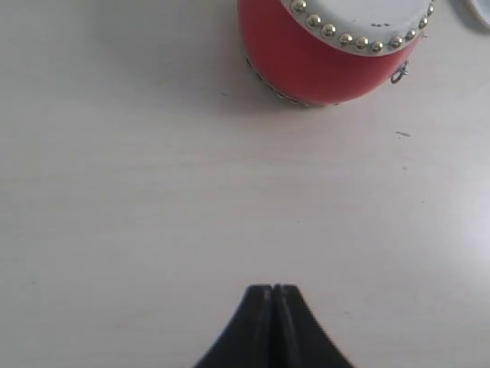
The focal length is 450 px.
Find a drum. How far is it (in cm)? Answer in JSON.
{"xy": [321, 52], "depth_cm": 29.6}
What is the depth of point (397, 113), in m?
0.403
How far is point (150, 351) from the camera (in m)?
0.306
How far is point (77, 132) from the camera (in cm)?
32.2
